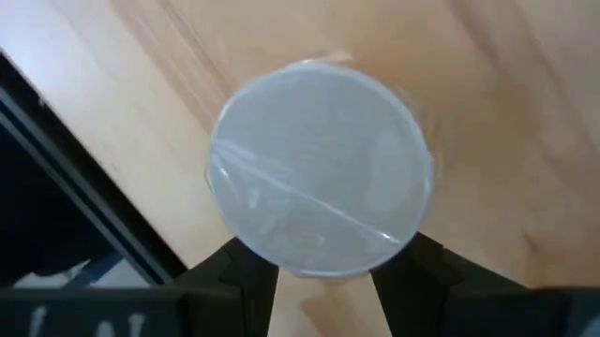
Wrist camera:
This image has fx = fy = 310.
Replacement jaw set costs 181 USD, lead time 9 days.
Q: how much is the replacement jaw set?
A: 181 USD
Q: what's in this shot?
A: A round, pale translucent object sits at the black gripper fingers, above a light wood-look surface, with a dark object at the left edge.
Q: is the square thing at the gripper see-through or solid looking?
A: It's round, not square, and looks translucent.
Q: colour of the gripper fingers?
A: black
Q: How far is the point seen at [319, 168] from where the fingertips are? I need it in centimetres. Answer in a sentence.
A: The distance from the fingertips to the point seen at [319, 168] is 5.5 centimeters.
